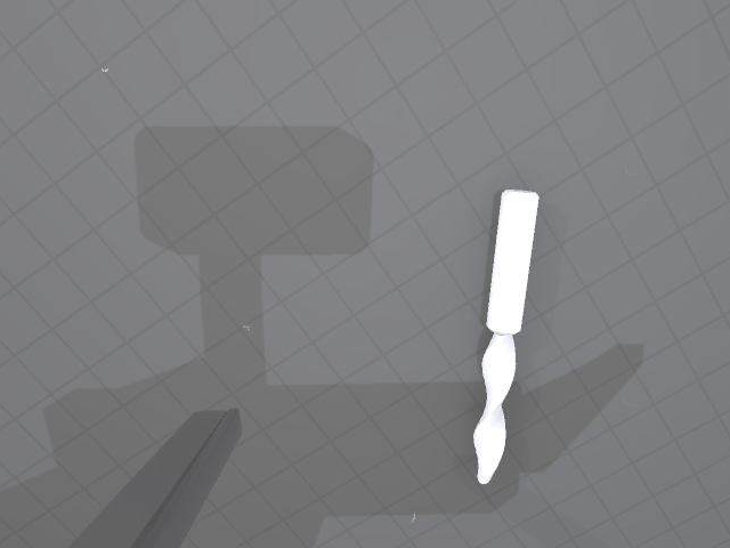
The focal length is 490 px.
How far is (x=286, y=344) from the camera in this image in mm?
136

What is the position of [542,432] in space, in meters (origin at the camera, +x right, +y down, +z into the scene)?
(0.052, 0.046, 0.138)

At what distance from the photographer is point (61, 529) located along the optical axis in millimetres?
158

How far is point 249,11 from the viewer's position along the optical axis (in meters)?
0.115

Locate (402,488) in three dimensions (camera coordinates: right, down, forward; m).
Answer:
(0.011, 0.064, 0.146)

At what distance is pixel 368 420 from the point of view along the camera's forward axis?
141 mm

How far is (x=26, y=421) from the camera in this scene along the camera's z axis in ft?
0.487

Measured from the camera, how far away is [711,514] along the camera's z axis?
14.1 cm

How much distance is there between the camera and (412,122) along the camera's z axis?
0.389 feet

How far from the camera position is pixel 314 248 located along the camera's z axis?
0.422ft

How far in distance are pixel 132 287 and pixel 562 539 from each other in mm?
147

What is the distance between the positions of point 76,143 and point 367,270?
0.255ft

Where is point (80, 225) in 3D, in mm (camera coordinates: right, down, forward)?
(-72, -12, 132)

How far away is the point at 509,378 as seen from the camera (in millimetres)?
126

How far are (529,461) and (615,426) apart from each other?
27 millimetres
